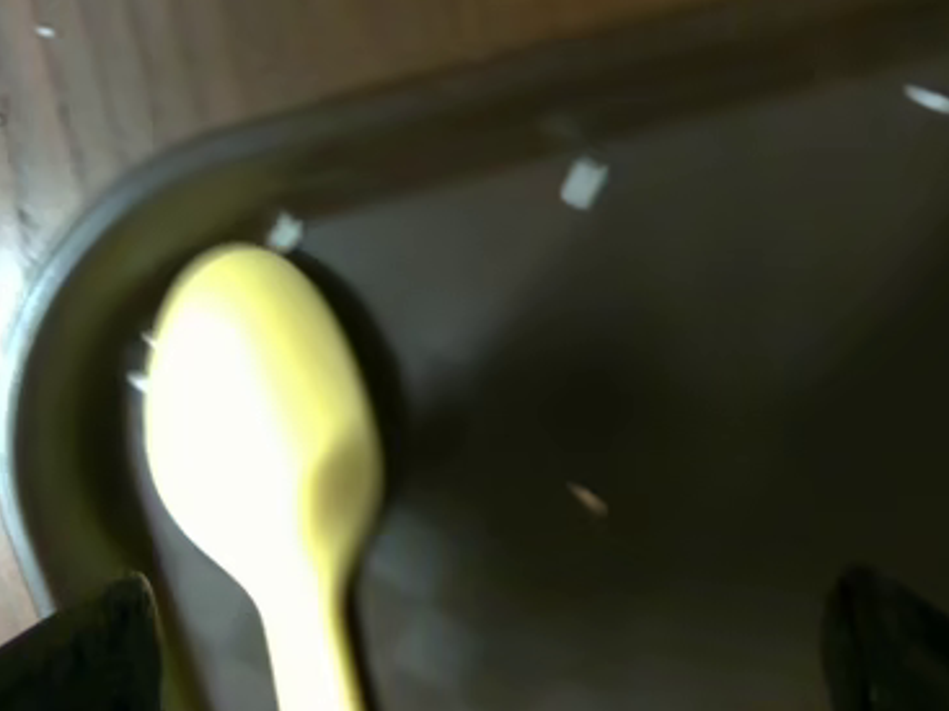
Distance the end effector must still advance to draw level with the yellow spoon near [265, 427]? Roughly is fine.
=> 4 centimeters
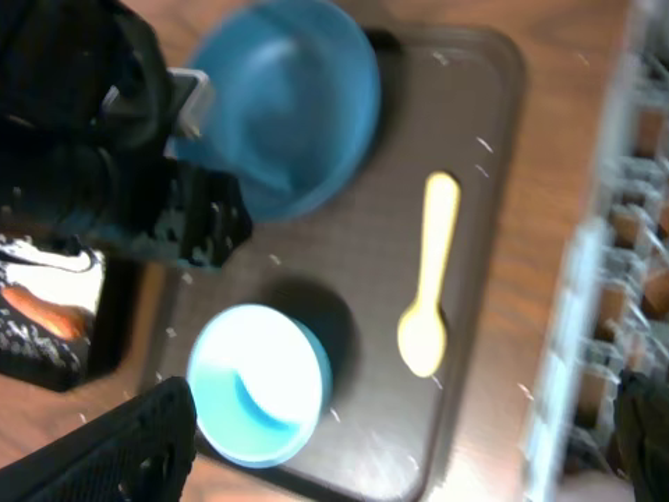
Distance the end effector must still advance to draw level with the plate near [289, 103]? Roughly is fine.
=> 38 centimeters
